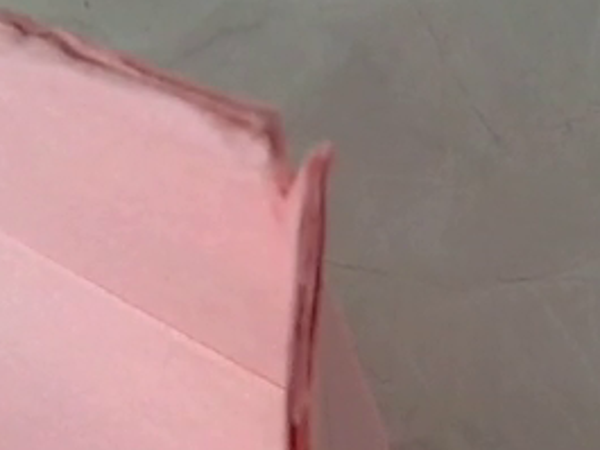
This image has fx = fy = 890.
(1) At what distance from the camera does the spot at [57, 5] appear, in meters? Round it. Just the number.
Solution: 0.28
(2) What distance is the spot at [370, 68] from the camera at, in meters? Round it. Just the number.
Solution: 0.23
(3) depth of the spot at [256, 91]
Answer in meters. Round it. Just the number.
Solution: 0.24
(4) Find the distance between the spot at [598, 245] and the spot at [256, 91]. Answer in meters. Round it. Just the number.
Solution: 0.10
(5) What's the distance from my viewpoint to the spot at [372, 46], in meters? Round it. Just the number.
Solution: 0.23
